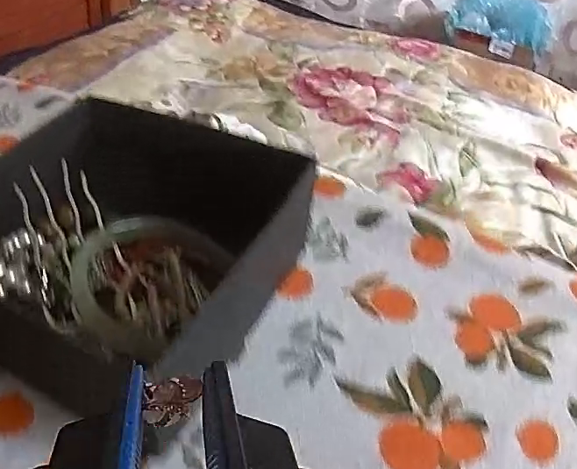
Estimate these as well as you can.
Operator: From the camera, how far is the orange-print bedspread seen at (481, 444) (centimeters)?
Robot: 19.4 cm
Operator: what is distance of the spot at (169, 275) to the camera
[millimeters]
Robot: 214 mm
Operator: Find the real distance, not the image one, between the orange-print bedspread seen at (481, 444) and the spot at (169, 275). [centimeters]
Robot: 14.4 cm
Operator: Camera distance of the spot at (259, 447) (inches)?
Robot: 3.6 in
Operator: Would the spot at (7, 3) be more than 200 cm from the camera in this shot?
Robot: Nope
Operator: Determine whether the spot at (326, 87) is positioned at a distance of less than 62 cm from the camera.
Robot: Nope
